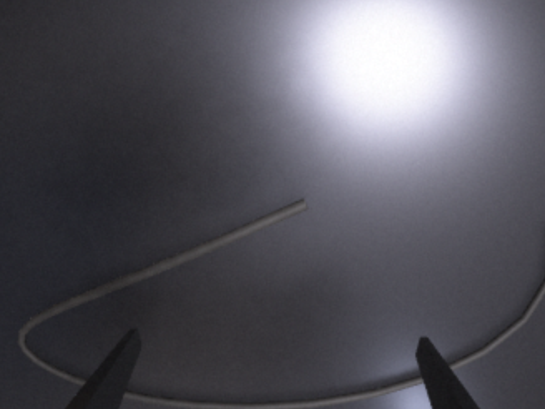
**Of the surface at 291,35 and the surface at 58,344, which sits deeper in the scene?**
the surface at 58,344

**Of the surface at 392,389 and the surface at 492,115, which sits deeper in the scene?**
the surface at 392,389

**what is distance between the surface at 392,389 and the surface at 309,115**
149 millimetres

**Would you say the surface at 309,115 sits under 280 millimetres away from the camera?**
yes

